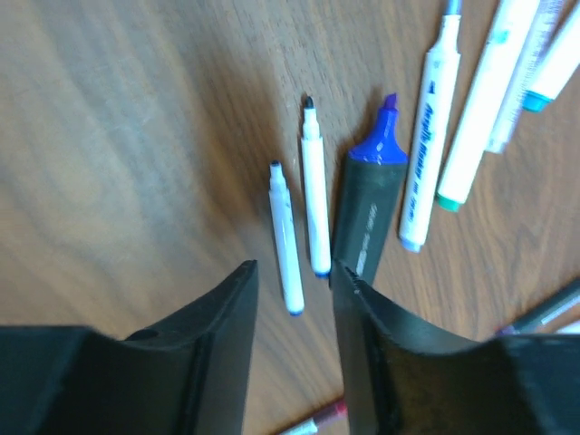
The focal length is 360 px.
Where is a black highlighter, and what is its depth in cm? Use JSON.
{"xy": [375, 165], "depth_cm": 14.9}
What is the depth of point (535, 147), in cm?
18.1
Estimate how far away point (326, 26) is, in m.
0.135
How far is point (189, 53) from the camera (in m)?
0.129
